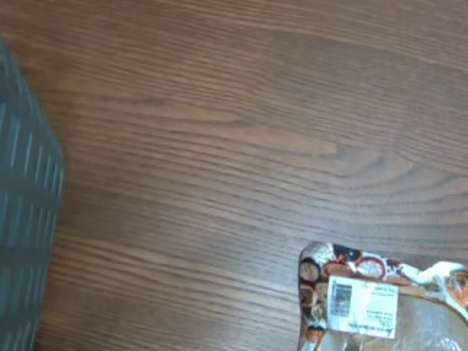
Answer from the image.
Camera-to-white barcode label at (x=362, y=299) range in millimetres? 342
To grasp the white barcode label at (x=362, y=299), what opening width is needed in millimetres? 47
